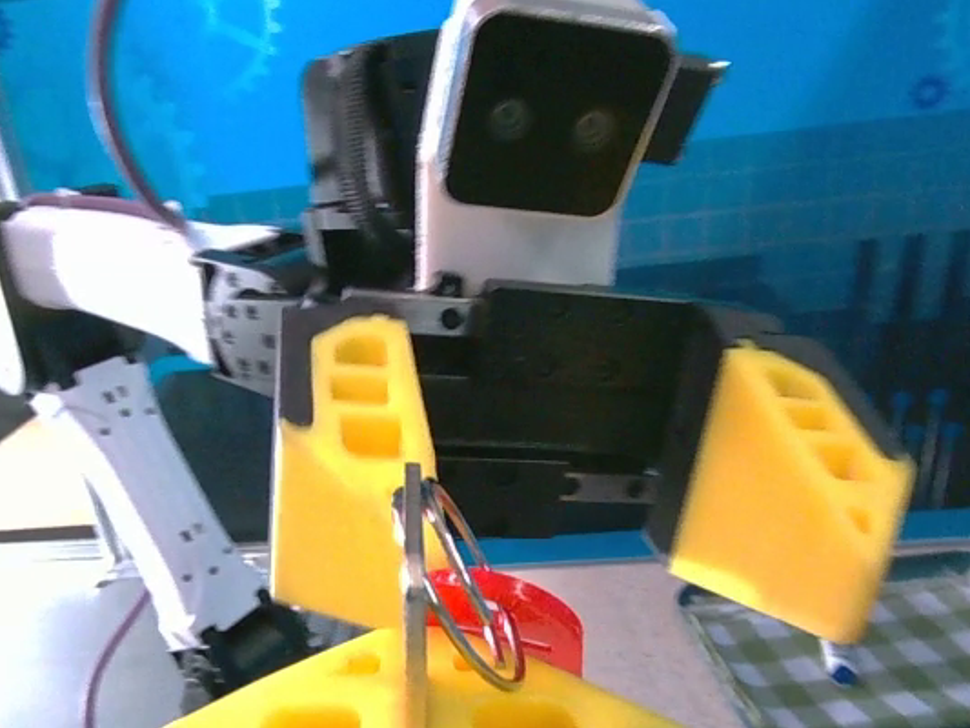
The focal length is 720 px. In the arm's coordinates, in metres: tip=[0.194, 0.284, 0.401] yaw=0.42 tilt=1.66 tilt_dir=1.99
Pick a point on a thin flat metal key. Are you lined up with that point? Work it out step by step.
Thin flat metal key: at (415, 636)
Where the gripper would land if lowered straight down: below the picture
Error right in the picture ≈ 0.001 m
Error up in the picture ≈ -0.019 m, ignoring height (the point only appears above the landing spot because of the viewpoint)
Picture right, in the arm's axes = (cos(yaw), sin(yaw)) = (cos(0.42), sin(0.42)) = (0.913, 0.408)
Picture up, in the arm's axes = (-sin(yaw), cos(yaw)) = (-0.408, 0.913)
Move = error right × picture right + error up × picture up = 0.001 × (0.913, 0.408) + (-0.019) × (-0.408, 0.913) = (0.009, -0.017) m
New position = tip + move = (0.194, 0.284) + (0.009, -0.017) = (0.203, 0.267) m
Distance to move = √(0.009² + (-0.017)²) = 0.019 m
Lined up (within 0.02 m)? 0.019 < 0.02, so yes
